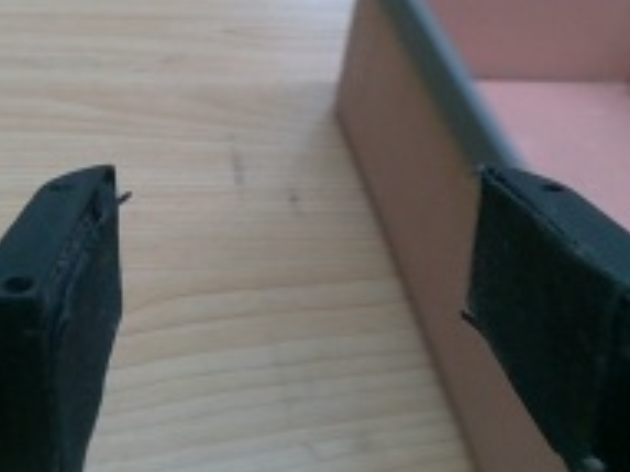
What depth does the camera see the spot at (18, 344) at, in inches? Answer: 2.6
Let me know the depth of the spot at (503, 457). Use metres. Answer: 0.217
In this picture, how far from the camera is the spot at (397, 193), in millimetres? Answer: 267
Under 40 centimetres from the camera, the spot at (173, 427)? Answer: yes
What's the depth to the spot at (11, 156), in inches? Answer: 10.5
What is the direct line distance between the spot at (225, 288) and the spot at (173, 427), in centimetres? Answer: 5.5
